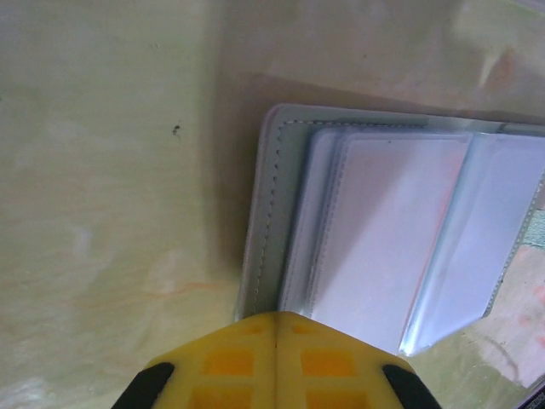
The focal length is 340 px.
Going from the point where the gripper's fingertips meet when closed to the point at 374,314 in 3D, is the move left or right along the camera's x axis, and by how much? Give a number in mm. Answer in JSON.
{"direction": "right", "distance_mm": 34}

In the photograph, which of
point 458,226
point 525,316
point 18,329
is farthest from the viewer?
point 525,316

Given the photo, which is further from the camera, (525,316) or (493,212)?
(525,316)

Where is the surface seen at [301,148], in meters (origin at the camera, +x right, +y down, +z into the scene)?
(0.007, -0.013, 0.077)

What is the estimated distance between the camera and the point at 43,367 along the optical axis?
0.07m

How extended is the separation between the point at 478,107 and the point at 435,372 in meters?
0.15

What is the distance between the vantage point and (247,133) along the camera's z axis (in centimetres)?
7.6

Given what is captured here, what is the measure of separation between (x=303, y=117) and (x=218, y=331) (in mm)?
54

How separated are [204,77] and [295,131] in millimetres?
22

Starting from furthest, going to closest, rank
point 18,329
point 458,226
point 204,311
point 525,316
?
point 525,316 → point 458,226 → point 204,311 → point 18,329

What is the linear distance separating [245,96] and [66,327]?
6.3cm

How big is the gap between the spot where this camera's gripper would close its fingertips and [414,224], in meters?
0.05

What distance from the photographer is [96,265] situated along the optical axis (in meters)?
0.07

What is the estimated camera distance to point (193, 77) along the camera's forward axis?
6.6 centimetres

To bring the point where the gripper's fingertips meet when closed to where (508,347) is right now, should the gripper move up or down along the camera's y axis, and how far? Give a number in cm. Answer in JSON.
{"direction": "down", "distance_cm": 8.2}

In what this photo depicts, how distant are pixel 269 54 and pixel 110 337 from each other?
0.07m

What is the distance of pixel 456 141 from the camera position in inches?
4.06

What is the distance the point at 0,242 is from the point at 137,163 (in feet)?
0.09

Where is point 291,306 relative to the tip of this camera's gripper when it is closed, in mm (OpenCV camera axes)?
(4, -2, -3)

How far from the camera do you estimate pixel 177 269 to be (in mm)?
80

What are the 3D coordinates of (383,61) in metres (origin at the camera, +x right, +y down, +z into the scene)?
(0.030, -0.038, 0.089)

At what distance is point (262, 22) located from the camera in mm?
68

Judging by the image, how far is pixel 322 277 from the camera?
0.09 m

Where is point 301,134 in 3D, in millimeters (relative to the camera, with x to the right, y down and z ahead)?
(6, -16, 76)

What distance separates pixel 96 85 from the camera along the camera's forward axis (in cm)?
5.8

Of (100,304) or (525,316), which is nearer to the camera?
(100,304)
